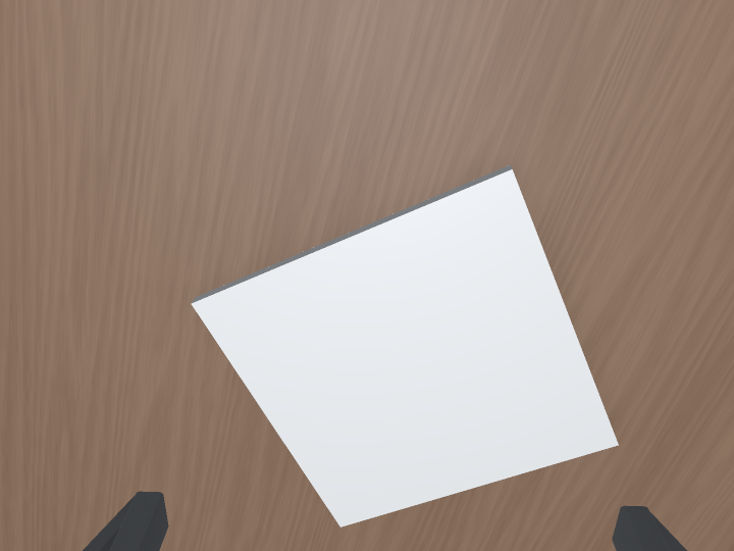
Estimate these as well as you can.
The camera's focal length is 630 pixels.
Input: does the gripper need to shift right to line up with the surface at (526, 80)
Output: Yes
Input: Is the tile located at (415, 353) at a distance of less than 5in from the tips of the gripper fingers?
Output: Yes
Input: For a student exercise: find the displacement, in the gripper frame, from the fingertips to the surface at (134, 19). (in inches)
Output: Looks like 2.7in left, 3.9in up and 2.9in forward.
Input: You're looking through the wrist camera. How would you move to aim straight at the surface at (398, 81)? (in inches)
Output: Needs 0.1in right and 3.4in up to point at the surface at (398, 81).
Input: Seen from my wrist camera, is the surface at (526, 80) above or below my line, and how far? (in inches)
Output: You need 3.4in up.
Input: Quick check: fingertips to the surface at (398, 81), along the approach axis, how far? (in inches)
Output: Looks like 2.8in.
Input: 3.6in forward along the gripper axis — would that still leave it short of the surface at (526, 80)?
Output: No
